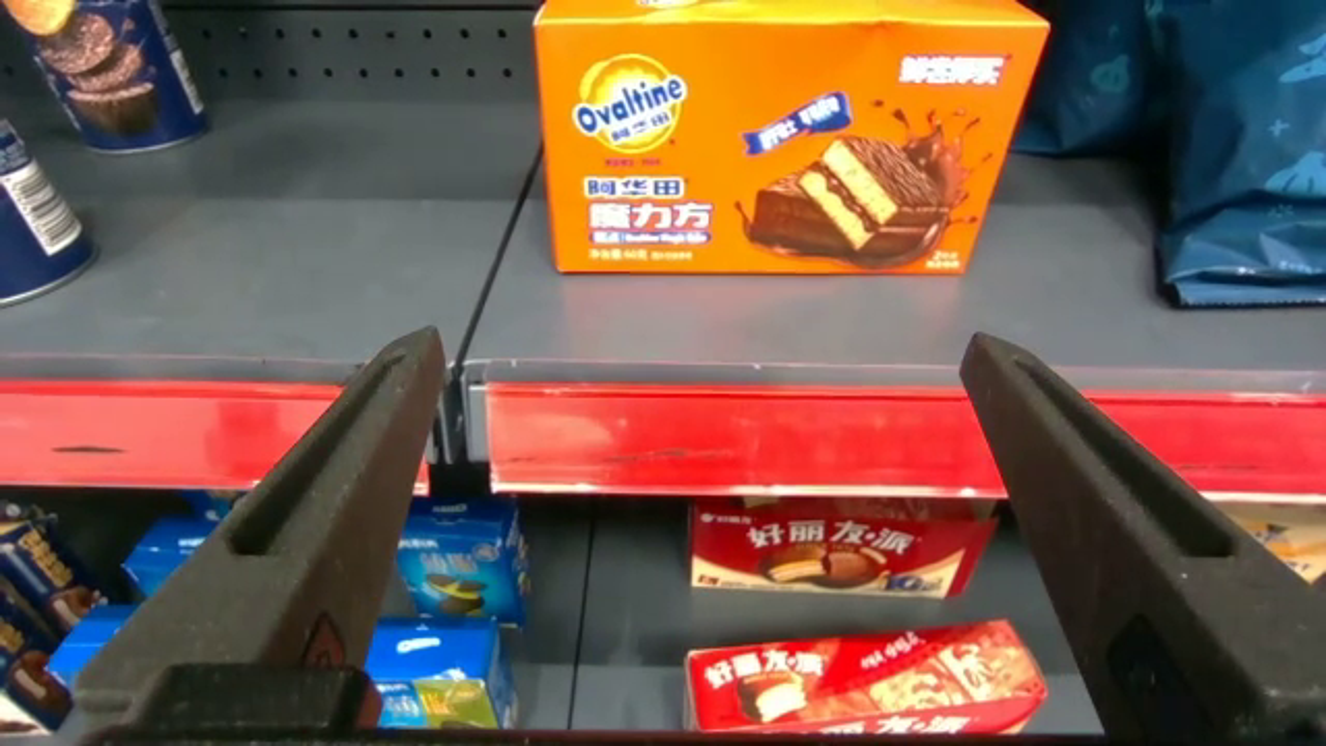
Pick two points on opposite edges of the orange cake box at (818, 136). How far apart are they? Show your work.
Real span ≈ 17.0 cm
Edge pixels: (545, 136), (1010, 136)
Span in pixels = 1010 − 545 = 465 px
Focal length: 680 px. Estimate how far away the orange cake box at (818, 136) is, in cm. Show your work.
Distance from the camera = focal length × real span / span in pixels = 680 × 17.0 / 465 = 24.9 cm
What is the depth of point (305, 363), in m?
0.25
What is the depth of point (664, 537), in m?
0.62
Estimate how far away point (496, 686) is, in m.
0.46
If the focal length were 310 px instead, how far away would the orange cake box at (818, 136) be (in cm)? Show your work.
Distance from the camera = focal length × real span / span in pixels = 310 × 17.0 / 465 = 11.3 cm
